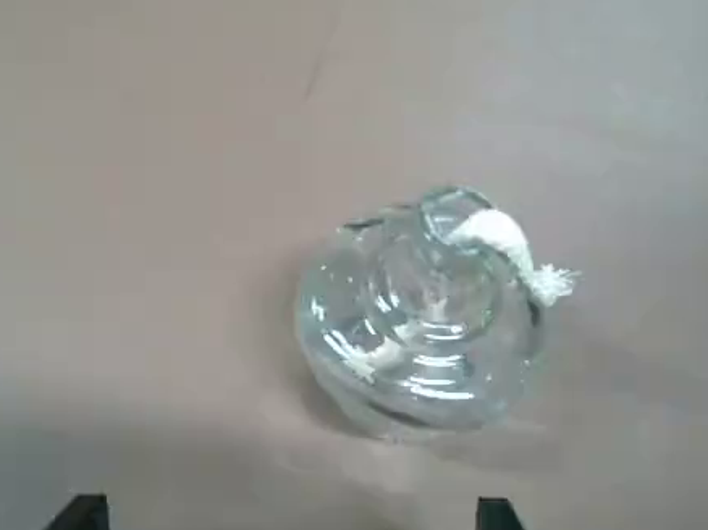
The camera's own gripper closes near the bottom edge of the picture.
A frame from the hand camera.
Where does the alcohol lamp lie vertically with respect to the gripper's line of approach, according to the wrist camera, in cm? Answer in JSON. Use signs: + is down.
Answer:
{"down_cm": -3.9}
what's the forward distance to the alcohol lamp from the fingertips along the tool axis
Give it in cm. Answer in JSON.
Answer:
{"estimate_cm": 5.6}
What left-right shift would put the TCP in line with the alcohol lamp, in cm? Answer in JSON. Count right as positive.
Answer:
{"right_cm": 3.9}
